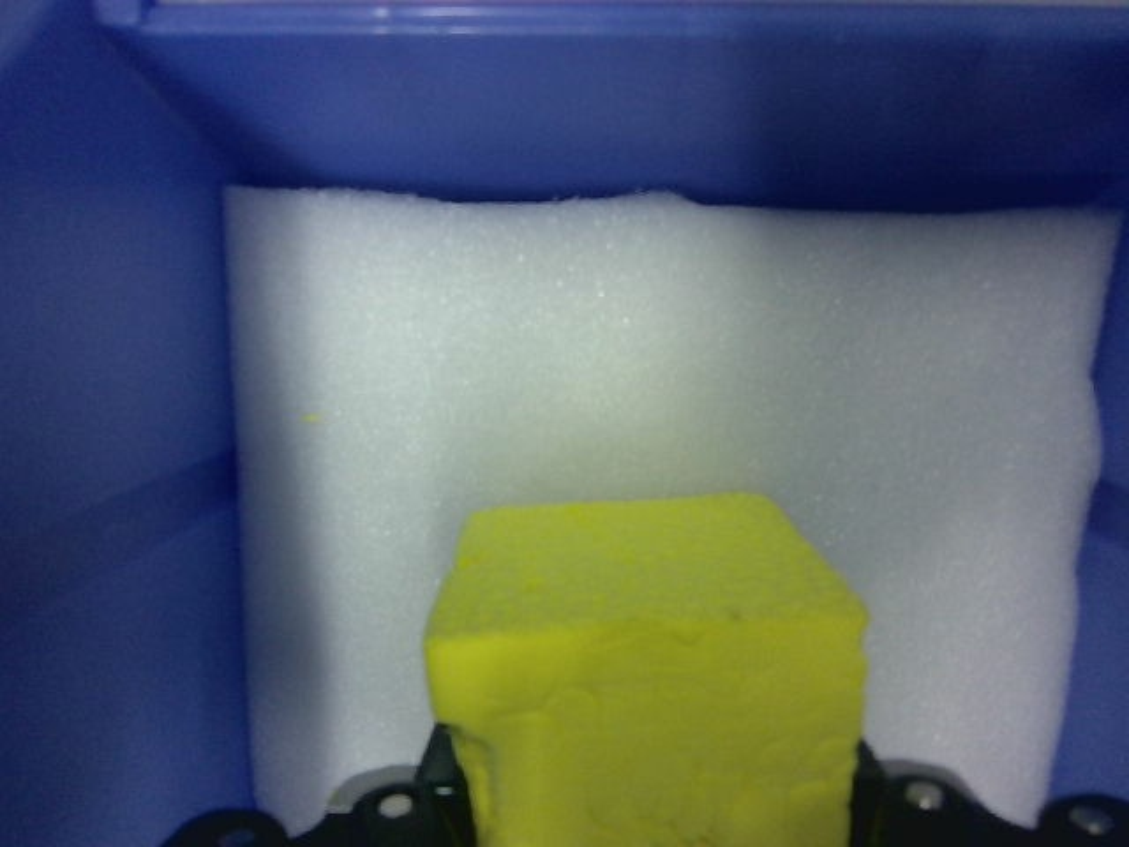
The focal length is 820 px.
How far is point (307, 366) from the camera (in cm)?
18.1
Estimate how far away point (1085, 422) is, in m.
0.177
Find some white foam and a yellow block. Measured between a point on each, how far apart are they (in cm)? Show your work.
White foam: pixel (445, 360), depth ≈ 18.0 cm
Yellow block: pixel (648, 666), depth ≈ 12.2 cm
Difference in the image plane ≈ 6.4 cm
Depth difference = 18.0 − 12.2 = 5.8 cm
Distance = √(difference in the image plane² + depth difference²) = √(6.4² + 5.8²) = 8.6 cm
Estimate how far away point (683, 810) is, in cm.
12.5
